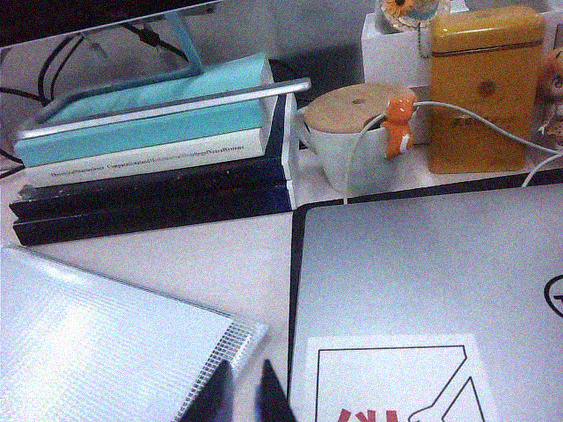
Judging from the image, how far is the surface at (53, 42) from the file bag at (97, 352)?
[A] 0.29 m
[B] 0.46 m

B

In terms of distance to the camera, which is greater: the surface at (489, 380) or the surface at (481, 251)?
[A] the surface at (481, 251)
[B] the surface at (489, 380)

A

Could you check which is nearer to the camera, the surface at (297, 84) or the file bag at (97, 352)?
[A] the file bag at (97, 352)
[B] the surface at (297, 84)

A

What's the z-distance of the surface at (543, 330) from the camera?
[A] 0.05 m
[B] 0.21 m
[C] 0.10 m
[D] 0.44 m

B

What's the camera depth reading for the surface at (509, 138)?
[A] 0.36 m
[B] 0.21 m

A

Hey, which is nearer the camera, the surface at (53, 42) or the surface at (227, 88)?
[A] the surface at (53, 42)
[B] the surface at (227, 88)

B

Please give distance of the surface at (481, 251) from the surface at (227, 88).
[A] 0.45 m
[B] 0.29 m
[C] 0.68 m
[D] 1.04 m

B

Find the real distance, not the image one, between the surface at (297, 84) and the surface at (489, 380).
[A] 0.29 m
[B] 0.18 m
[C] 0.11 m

A

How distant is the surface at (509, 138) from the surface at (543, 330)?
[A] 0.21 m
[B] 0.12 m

A

